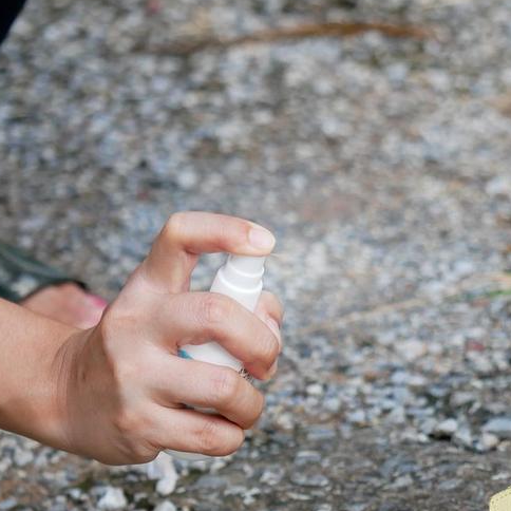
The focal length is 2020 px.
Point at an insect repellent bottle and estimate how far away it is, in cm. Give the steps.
Location: (246, 296)
Opposite edges: (183, 458), (248, 258)
Apparent span = sqrt((248 - 183)^2 + (458 - 258)^2) = 210 px
True span: about 8.1 cm
Distance from the camera = focal length * true span / apparent span = 2020 * 8.1 / 210 = 77.9 cm
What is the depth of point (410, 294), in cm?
135.1
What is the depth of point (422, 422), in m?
1.16
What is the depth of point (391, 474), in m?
1.10
